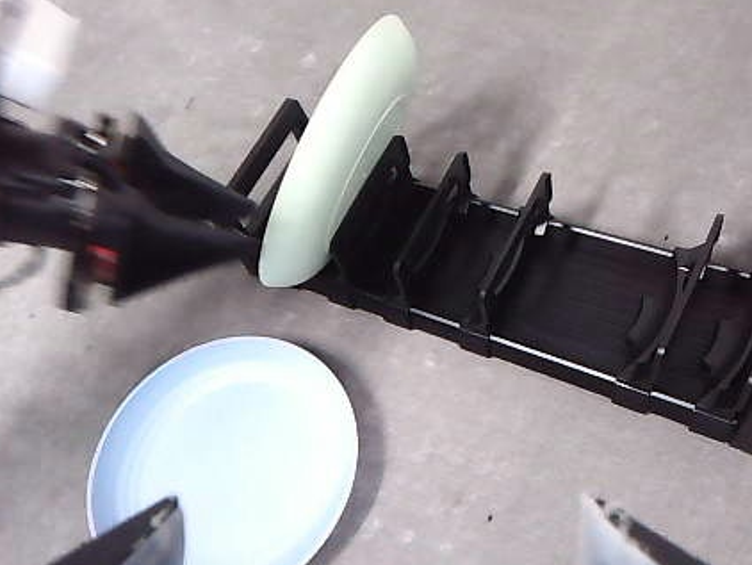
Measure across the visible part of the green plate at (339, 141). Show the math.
Physical size ≈ 18.7 cm
Edge pixels: (265, 286), (408, 27)
Size in pixels = sqrt((408 - 265)^2 + (286 - 27)^2) = 296 px
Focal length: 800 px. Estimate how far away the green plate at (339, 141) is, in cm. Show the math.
Distance = focal length * physical size / size in pixels = 800 * 18.7 / 296 = 50.5 cm
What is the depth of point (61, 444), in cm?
62.5
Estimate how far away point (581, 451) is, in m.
0.525
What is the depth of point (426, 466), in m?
0.546
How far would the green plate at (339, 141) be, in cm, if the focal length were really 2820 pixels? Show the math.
Distance = focal length * physical size / size in pixels = 2820 * 18.7 / 296 = 178.2 cm
